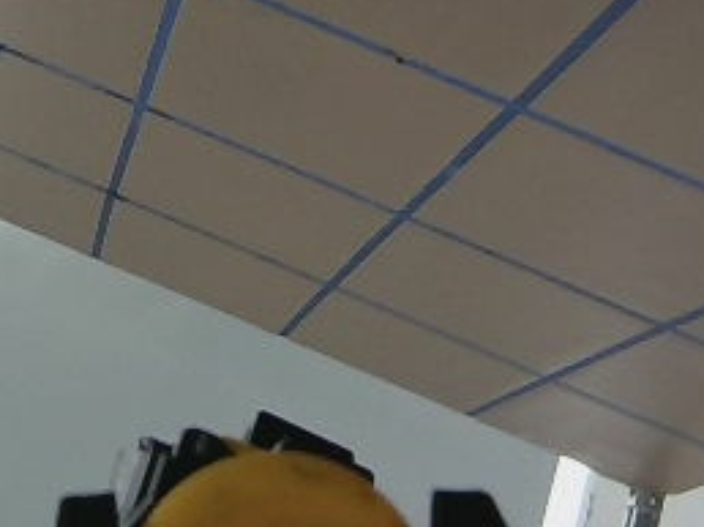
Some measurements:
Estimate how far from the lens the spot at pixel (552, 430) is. About 151 cm from the camera.
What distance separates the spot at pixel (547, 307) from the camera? Approximately 117 cm.
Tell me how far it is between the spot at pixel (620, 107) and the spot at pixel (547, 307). Just about 37 cm.
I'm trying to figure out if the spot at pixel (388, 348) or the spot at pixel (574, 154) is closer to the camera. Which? Looks like the spot at pixel (574, 154).
